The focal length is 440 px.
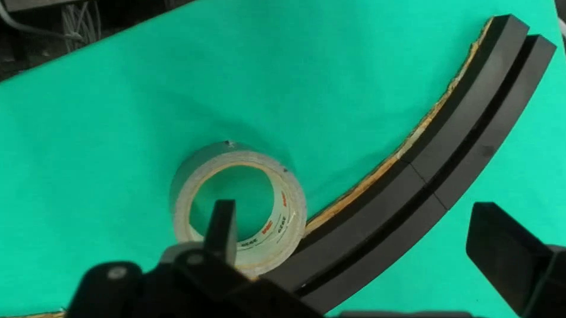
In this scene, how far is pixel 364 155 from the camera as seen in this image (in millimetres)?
402

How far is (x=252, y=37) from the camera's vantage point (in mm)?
352

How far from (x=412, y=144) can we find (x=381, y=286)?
150mm

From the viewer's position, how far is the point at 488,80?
1.315ft

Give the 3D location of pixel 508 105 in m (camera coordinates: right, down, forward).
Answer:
(0.207, -0.049, 0.407)

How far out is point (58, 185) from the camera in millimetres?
325

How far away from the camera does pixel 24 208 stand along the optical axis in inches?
12.58

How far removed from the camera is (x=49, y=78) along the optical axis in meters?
0.309

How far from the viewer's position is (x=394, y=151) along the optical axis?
1.341ft

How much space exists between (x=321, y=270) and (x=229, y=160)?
0.139 m

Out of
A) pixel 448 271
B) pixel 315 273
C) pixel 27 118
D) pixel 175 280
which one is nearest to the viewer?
pixel 175 280

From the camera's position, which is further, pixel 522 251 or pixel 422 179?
pixel 422 179

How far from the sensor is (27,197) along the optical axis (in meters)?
0.319

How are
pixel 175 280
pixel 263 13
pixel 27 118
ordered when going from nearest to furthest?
pixel 175 280 → pixel 27 118 → pixel 263 13

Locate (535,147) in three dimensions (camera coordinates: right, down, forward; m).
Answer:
(0.258, -0.012, 0.453)

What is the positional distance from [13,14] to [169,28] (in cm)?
12.6

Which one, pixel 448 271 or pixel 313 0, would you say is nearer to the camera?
pixel 313 0

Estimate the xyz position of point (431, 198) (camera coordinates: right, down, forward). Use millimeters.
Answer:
(137, 37, 408)

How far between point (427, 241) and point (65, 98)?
360mm

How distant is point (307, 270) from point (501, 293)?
0.826ft

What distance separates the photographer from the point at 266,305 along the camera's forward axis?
9.0cm

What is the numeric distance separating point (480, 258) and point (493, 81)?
0.966 feet

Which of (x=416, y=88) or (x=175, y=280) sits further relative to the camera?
(x=416, y=88)
